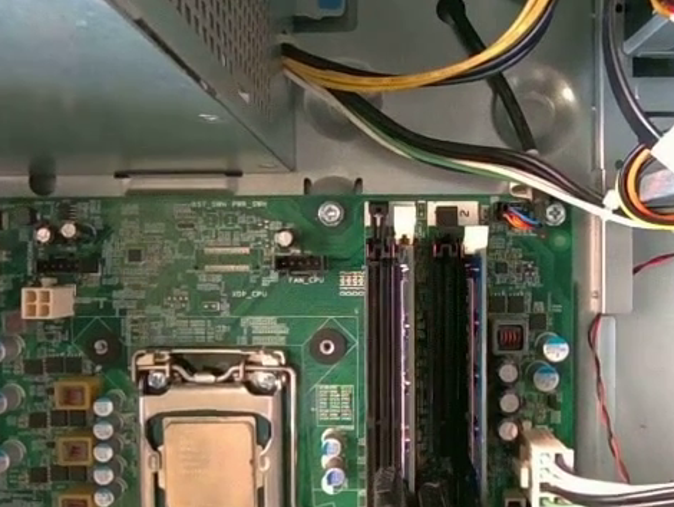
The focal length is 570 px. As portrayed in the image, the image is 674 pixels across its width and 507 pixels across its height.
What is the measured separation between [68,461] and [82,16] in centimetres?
16.0

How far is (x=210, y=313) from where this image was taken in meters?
0.19

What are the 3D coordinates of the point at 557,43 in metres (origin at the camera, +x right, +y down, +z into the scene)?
(0.077, -0.073, 0.195)

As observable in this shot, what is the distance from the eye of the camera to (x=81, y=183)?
0.20m

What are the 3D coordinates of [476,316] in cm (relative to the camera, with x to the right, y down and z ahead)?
(4.1, 1.9, 16.6)

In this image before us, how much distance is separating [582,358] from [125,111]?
0.16 meters

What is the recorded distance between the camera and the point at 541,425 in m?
0.18

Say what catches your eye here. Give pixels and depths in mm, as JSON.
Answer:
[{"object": "processor socket", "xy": [211, 470], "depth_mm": 186}, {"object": "power supply box", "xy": [103, 32], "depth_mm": 77}]

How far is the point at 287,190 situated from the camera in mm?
199

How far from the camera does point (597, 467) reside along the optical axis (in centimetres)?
18.9

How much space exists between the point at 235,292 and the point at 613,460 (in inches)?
5.62

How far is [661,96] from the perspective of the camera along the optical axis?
0.610 ft

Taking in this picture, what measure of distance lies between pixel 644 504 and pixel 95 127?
16.2 centimetres

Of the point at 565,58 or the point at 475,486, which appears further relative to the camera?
the point at 565,58

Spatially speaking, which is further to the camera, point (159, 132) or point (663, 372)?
point (663, 372)

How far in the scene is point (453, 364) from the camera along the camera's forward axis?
176 millimetres

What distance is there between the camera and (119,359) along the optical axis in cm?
19.4
